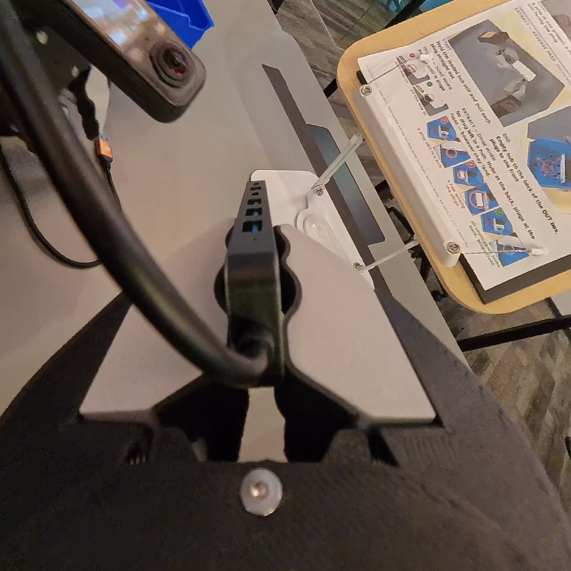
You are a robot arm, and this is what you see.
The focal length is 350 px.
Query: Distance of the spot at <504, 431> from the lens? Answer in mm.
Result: About 68 mm.
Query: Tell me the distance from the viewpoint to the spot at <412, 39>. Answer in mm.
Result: The spot at <412, 39> sits about 390 mm away.
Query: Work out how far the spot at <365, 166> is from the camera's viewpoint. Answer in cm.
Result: It's 242.9 cm away.
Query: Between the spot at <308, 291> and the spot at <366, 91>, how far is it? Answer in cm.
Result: Close to 35.5 cm.
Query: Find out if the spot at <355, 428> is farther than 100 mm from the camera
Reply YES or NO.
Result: NO
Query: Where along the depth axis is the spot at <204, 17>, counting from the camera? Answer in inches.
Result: Its depth is about 14.0 in.
